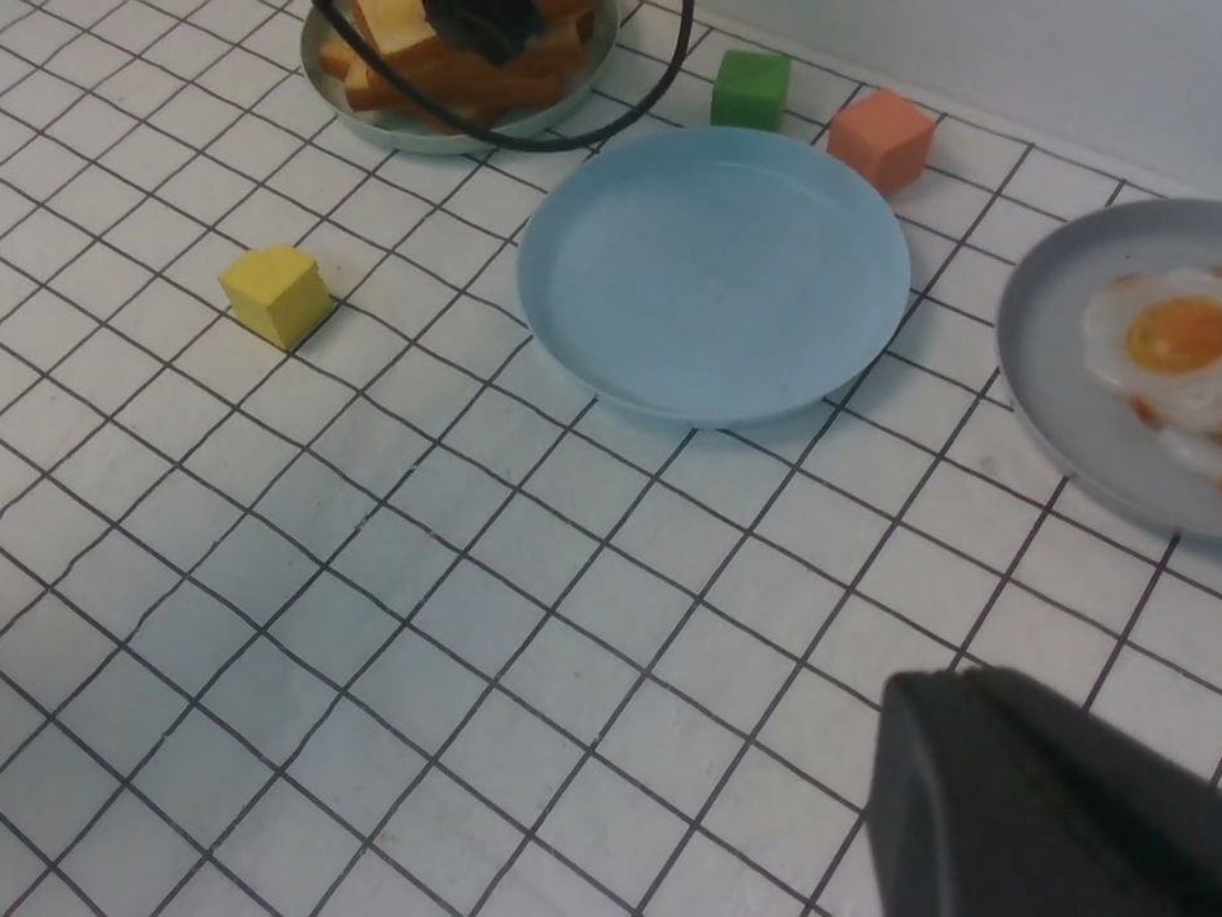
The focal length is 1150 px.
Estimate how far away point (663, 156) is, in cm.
61.7
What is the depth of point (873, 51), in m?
0.65
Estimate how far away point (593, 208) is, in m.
0.61
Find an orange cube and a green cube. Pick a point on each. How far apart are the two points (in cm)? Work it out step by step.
Orange cube: at (884, 129), depth ≈ 57.8 cm
Green cube: at (754, 74), depth ≈ 61.1 cm
Difference across the image ≈ 6.9 cm
Depth difference = 61.1 - 57.8 = 3.3 cm
Distance = sqrt(difference across the image^2 + depth difference^2) = sqrt(6.9^2 + 3.3^2) = 7.6 cm
